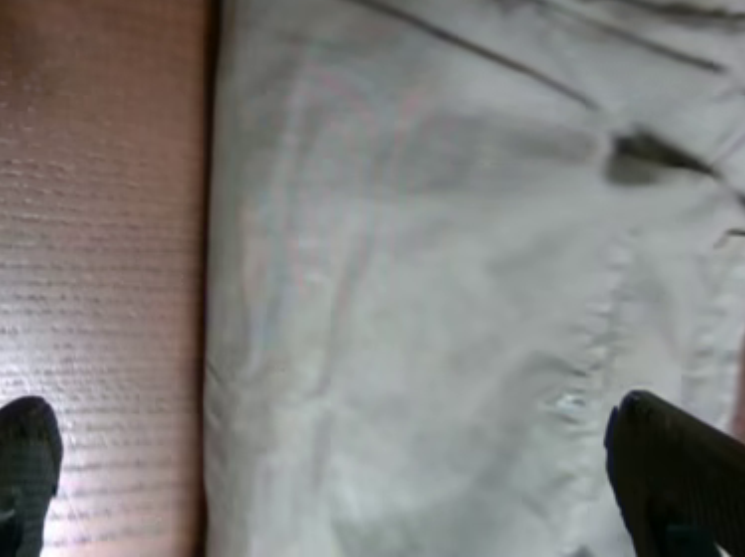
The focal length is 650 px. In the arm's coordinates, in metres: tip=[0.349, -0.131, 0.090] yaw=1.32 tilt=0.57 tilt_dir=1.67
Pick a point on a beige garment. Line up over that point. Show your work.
Beige garment: at (493, 265)
Spot straight below the gripper: (142, 236)
Error right in the image ≈ 0.133 m
Error up in the image ≈ -0.032 m
Image right, in the arm's axes = (cos(yaw), sin(yaw)) = (cos(1.32), sin(1.32)) = (0.248, 0.969)
Image up, in the arm's axes = (-sin(yaw), cos(yaw)) = (-0.969, 0.248)
Move = error right × image right + error up × image up = 0.133 × (0.248, 0.969) + (-0.032) × (-0.969, 0.248) = (0.064, 0.121) m
Target = tip + move = (0.349, -0.131) + (0.064, 0.121) = (0.413, -0.010) m
Distance to move = √(0.064² + 0.121²) = 0.137 m
Lined up before the move (within 0.02 m)? 0.137 ≥ 0.02, so no
